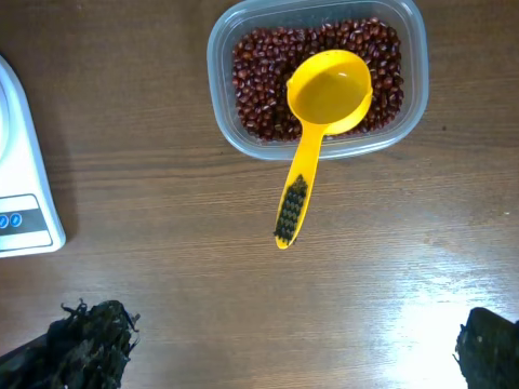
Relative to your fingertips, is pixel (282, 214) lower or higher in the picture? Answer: Higher.
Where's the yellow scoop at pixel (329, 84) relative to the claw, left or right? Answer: Right.
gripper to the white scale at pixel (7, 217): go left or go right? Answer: Left.
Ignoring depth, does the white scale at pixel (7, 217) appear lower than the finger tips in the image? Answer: No.
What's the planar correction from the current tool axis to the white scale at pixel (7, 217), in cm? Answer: 29.0 cm left, then 9.3 cm down.
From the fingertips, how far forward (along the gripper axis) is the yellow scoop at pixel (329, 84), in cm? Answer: 21.7 cm.
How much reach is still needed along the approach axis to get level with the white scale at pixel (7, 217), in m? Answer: 0.229 m.
